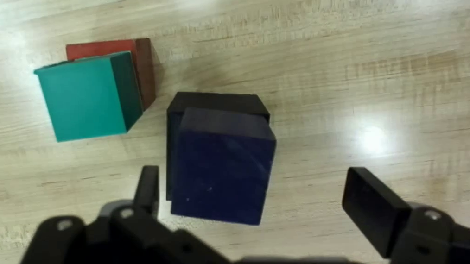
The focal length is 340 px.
Q: Tell me if the dark blue block @ (223, 179) would slide into a 30 millimeters opening without touching the sides. (yes/no)
A: No.
